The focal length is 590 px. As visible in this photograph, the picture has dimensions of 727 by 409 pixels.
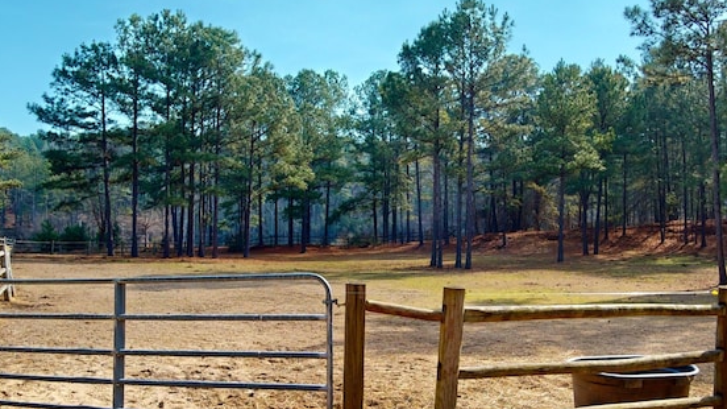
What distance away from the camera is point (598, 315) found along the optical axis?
15.0 feet

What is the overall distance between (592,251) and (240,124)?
2633cm

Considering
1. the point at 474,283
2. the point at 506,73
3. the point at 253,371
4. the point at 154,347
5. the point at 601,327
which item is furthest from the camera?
the point at 506,73

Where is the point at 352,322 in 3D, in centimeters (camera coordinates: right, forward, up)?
(-7, 395, -78)

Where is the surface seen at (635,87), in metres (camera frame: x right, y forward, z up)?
(21.82, 47.21, 9.35)

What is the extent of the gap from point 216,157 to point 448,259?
16375 millimetres

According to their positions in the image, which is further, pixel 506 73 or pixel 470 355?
pixel 506 73

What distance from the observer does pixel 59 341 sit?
9.33 meters

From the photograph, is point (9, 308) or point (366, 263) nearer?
point (9, 308)

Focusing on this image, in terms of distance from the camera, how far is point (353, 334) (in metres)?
3.98

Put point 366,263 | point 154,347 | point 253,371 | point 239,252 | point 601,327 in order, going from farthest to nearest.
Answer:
point 239,252 → point 366,263 → point 601,327 → point 154,347 → point 253,371

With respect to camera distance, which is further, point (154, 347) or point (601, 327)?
point (601, 327)

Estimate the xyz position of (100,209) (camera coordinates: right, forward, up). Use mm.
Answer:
(-24527, 55630, -425)

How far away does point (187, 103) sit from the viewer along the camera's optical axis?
38793 millimetres

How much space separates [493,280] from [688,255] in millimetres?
20821

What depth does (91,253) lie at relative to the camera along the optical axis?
139ft

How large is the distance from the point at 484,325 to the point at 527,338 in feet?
5.00

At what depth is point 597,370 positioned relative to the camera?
4488 mm

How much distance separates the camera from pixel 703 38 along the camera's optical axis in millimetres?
21433

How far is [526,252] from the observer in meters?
42.8

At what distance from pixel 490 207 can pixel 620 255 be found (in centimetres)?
1733

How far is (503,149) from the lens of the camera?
137 ft

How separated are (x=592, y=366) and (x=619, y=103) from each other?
3786 cm
